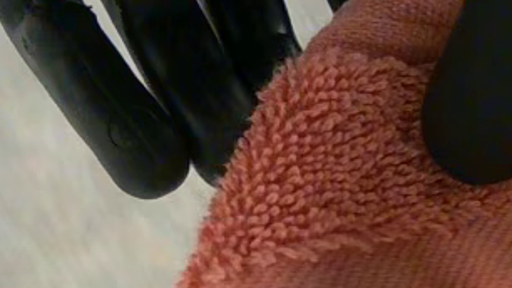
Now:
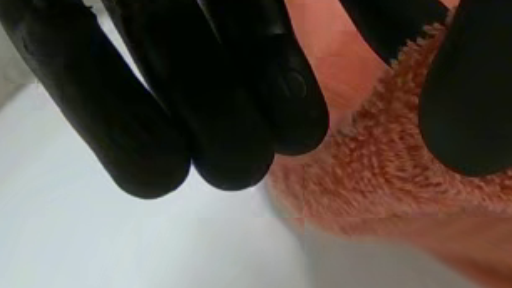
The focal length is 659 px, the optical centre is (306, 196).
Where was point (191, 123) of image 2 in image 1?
moved
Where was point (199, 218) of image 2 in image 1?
out of view
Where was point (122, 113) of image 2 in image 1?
on the gripper
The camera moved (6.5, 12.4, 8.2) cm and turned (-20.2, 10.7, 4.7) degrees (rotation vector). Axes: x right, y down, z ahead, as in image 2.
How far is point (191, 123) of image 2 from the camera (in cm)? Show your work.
In image 1: it moved, so can't triangulate
Depth by eye ≈ 12.1 cm
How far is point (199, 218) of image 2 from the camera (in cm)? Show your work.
In image 1: out of view, so can't triangulate
Depth by eye ≈ 30.7 cm
